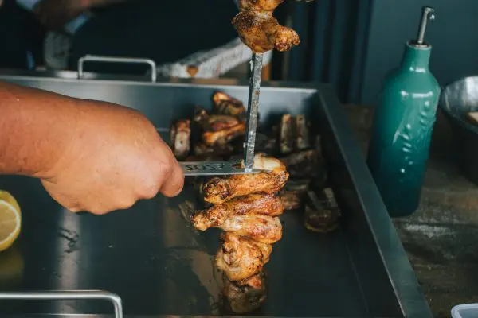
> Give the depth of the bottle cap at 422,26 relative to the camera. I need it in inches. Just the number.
45.8
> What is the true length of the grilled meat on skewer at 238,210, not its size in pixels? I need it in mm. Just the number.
103
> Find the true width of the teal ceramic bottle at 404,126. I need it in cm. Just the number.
7.5
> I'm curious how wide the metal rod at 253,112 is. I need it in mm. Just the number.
11
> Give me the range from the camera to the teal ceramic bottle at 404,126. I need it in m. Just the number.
1.212
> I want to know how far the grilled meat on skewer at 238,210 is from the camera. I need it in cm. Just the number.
108.7
